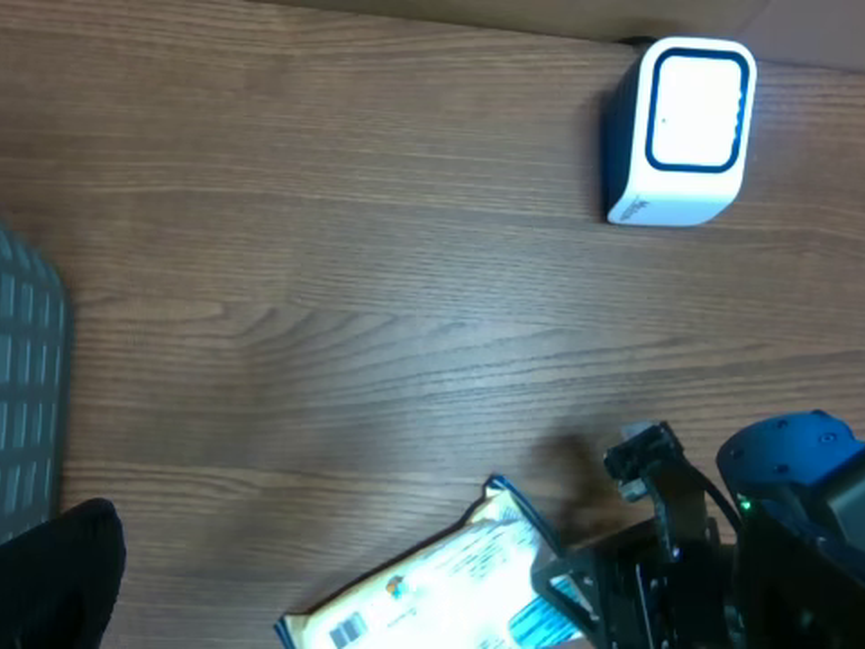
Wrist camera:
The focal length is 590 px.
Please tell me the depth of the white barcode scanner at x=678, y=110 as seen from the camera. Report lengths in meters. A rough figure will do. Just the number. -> 0.42
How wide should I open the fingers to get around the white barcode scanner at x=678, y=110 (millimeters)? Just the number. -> 107
